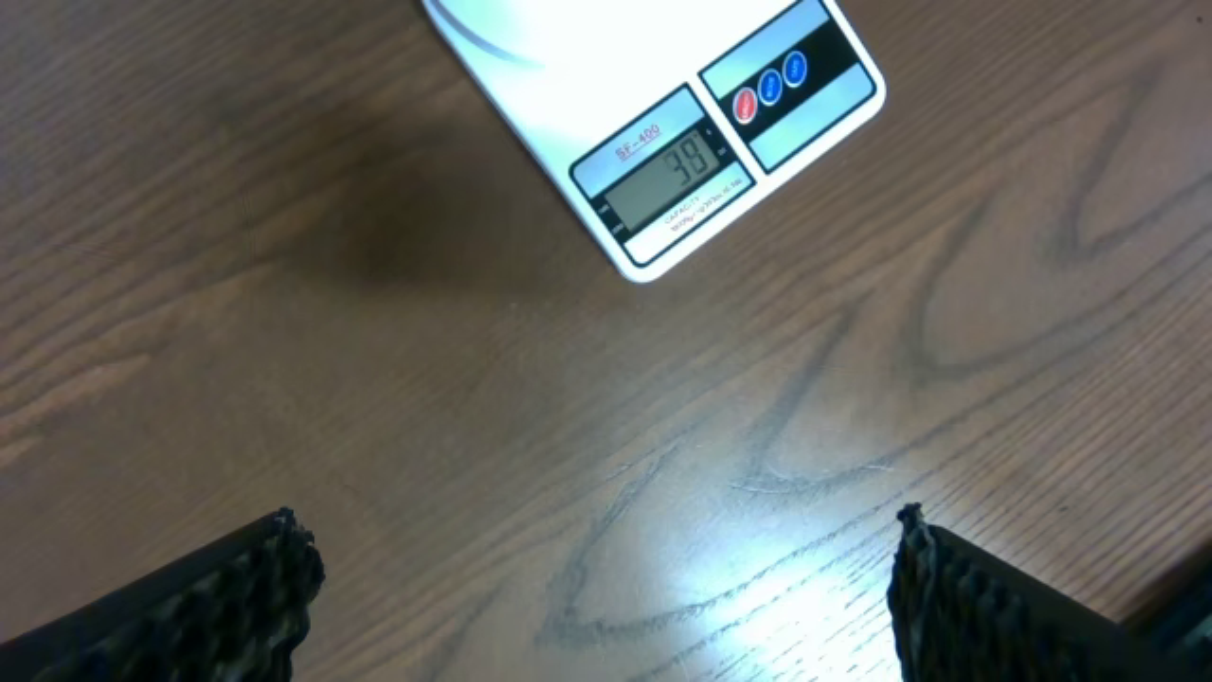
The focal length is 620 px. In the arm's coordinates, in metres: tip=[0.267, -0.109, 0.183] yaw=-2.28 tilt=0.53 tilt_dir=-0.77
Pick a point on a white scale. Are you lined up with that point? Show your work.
White scale: at (675, 101)
Going straight down, the gripper lands at: (592, 446)
Error right in the image ≈ 0.034 m
Error up in the image ≈ 0.153 m
Image right, in the arm's axes = (cos(yaw), sin(yaw)) = (cos(-2.28), sin(-2.28)) = (-0.651, -0.759)
Image up, in the arm's axes = (-sin(yaw), cos(yaw)) = (0.759, -0.651)
Move = error right · image right + error up · image up = 0.034 · (-0.651, -0.759) + 0.153 · (0.759, -0.651) = (0.094, -0.125) m
Goal = tip + move = (0.267, -0.109) + (0.094, -0.125) = (0.361, -0.234) m
Length of the move = √(0.094² + (-0.125)²) = 0.156 m
Lined up (within 0.02 m)? 0.156 ≥ 0.02, so no
